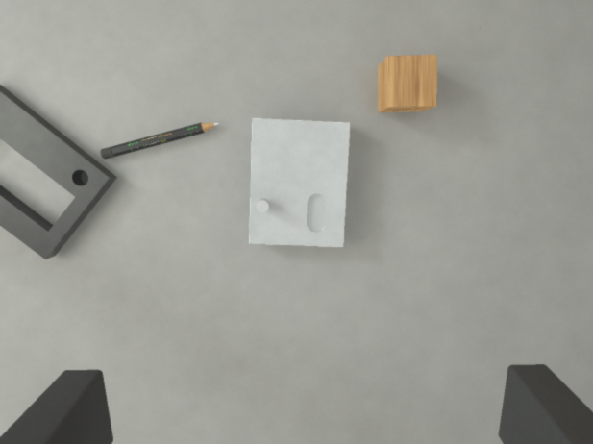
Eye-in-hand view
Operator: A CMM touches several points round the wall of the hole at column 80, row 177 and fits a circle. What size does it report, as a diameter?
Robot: 1.5 cm.
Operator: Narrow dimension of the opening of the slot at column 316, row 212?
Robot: 1.7 cm.
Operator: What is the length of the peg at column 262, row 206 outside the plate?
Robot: 2.0 cm.
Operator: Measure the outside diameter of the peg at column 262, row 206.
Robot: 1.1 cm.
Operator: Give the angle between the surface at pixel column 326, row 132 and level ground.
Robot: 0 deg.
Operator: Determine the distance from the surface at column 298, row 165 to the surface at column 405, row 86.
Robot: 11.3 cm.
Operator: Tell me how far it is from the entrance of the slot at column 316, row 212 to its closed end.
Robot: 0.3 cm.
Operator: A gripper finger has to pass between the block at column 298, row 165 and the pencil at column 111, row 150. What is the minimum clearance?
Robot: 3.2 cm.
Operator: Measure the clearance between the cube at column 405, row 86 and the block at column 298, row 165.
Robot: 3.1 cm.
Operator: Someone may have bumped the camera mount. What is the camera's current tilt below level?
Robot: 82 deg.
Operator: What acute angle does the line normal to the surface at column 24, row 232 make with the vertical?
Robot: 0 deg.
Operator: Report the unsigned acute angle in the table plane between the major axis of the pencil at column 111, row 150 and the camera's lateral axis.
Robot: 15 deg.
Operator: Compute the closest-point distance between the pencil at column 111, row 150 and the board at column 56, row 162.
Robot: 0.7 cm.
